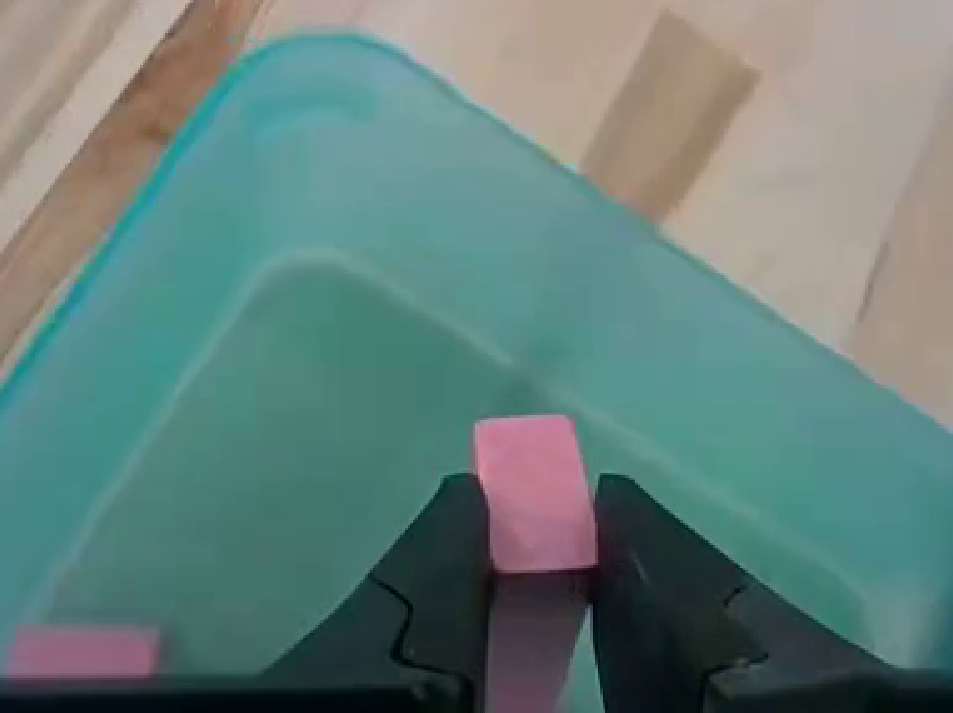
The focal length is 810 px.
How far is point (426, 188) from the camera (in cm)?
18.5
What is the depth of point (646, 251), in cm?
19.8
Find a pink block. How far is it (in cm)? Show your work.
Pixel: (58, 651)
Endpoints: (8, 651), (158, 651)
Span in the image = 158 - 8 = 150 px
Physical span ≈ 2.7 cm
Depth = focal length · physical span / span in the image = 810 · 2.7 / 150 = 14.6 cm
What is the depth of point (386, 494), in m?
0.17
